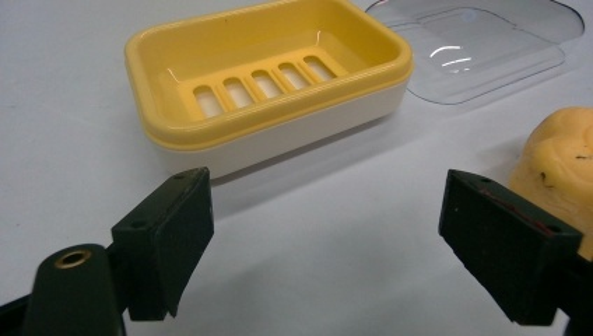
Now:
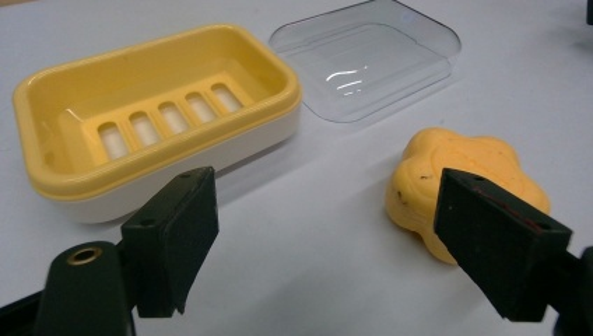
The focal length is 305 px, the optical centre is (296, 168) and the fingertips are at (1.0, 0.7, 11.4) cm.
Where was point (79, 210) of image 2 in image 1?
[179, 161]
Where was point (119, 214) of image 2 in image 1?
[223, 173]
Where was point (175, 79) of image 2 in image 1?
[269, 47]
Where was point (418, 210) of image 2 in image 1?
[568, 196]
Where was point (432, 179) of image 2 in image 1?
[591, 159]
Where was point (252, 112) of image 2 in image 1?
[353, 81]
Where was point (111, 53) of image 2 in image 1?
[214, 15]
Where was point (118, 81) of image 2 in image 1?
[216, 45]
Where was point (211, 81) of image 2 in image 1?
[304, 53]
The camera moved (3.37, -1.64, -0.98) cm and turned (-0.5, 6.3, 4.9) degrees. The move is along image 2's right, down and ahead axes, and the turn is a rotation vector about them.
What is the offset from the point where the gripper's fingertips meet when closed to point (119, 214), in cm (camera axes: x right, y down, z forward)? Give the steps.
In image 1: (223, 173)
Lens distortion: small
Without the rotation = (223, 173) rotated by (0.5, -6.3, -4.9) degrees = (187, 178)
Shift in x = 187 − 119 = 68 px
Pixels from centre = 187 − 296 = -109 px
Depth = (focal length × move right − pixels from centre × move ahead) / shift = (305 × 3.37 − (-109) × (-0.98)) / 68 = (1027.85 − 106.82) / 68 = 921.03 / 68 = 13.5 cm
Right of the camera = (x − centre x) × depth / focal length = (119 − 296) × 13.5 / 305 = -7.8 cm
Down from the camera = (y − centre y) × depth / focal length = (214 − 168) × 13.5 / 305 = 2.0 cm
From the fingertips = (right, down, depth) − fingertips = (-7.8, 2.0, 13.5) − (1.0, 0.7, 11.4) = (-8.8, 1.3, 2.1) cm
Would the fingertips close on that exact spot? no
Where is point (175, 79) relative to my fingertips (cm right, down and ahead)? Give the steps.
In image 1: (269, 47)
Lens distortion: small
Without the rotation = (269, 47) rotated by (0.5, -6.3, -4.9) degrees = (224, 46)
Shift in x = 224 − 175 = 49 px
Pixels from centre = 224 − 296 = -72 px
Depth = (focal length × move right − pixels from centre × move ahead) / shift = (305 × 3.37 − (-72) × (-0.98)) / 49 = (1027.85 − 70.56) / 49 = 957.29 / 49 = 19.5 cm
Right of the camera = (x − centre x) × depth / focal length = (175 − 296) × 19.5 / 305 = -7.7 cm
Down from the camera = (y − centre y) × depth / focal length = (79 − 168) × 19.5 / 305 = -5.7 cm
From the fingertips = (right, down, depth) − fingertips = (-7.7, -5.7, 19.5) − (1.0, 0.7, 11.4) = (-8.7, -6.4, 8.1) cm
Would the fingertips close on that exact spot? no
